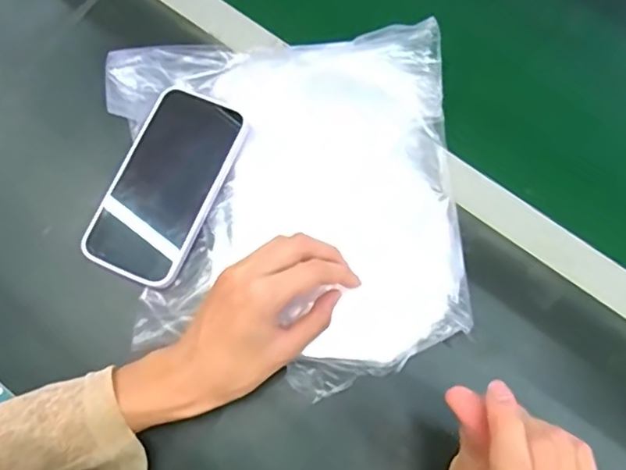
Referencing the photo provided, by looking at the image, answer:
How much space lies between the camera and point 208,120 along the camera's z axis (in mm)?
452

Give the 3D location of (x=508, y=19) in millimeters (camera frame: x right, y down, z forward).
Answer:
(173, -191, 525)

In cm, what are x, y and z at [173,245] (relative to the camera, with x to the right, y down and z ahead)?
(-10.2, 0.8, 43.2)

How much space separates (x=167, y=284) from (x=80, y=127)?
7.42 inches

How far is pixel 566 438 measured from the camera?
28.5 cm

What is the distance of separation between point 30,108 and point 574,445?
1.560 feet

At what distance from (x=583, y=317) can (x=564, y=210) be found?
161 mm

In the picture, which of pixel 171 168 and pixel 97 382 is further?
pixel 171 168

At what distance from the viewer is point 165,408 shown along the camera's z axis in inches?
14.70

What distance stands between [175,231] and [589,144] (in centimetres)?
37.5

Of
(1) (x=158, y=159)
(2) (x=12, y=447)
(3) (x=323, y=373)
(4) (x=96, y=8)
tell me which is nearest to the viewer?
(2) (x=12, y=447)

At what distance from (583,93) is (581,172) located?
7.0 cm

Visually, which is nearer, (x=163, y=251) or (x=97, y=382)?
(x=97, y=382)

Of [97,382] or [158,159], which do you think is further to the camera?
[158,159]

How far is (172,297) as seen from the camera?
0.432 m

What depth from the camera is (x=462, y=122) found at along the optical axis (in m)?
0.553

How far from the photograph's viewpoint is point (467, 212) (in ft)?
1.443

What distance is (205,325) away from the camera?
1.248 feet

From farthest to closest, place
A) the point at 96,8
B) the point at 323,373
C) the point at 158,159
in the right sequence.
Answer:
the point at 96,8
the point at 158,159
the point at 323,373

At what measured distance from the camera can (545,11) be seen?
0.525 m

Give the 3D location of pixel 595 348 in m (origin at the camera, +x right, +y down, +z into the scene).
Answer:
(0.196, 0.079, 0.411)

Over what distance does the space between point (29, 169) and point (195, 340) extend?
245mm

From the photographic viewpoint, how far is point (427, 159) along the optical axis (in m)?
0.446
